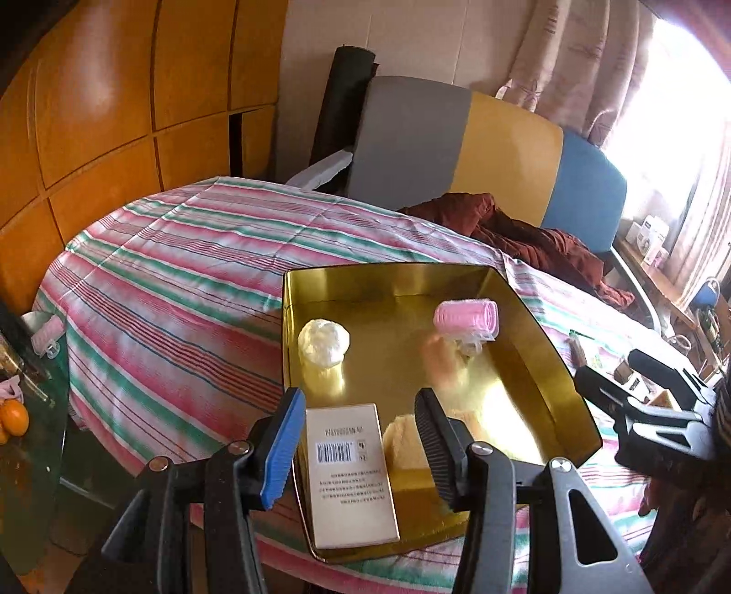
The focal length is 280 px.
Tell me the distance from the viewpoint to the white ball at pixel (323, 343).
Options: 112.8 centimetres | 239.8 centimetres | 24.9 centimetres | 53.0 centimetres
24.9 centimetres
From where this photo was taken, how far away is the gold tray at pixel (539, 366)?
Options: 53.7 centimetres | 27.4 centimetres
27.4 centimetres
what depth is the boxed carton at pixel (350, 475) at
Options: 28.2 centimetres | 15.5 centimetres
15.5 centimetres
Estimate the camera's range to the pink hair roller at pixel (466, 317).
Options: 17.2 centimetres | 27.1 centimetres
27.1 centimetres
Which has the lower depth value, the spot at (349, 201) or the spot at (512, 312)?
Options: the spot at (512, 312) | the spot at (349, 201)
the spot at (512, 312)
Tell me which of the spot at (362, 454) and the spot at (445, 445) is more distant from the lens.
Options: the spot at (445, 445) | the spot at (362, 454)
the spot at (362, 454)
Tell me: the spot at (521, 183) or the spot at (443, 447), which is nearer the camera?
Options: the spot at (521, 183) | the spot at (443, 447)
the spot at (443, 447)
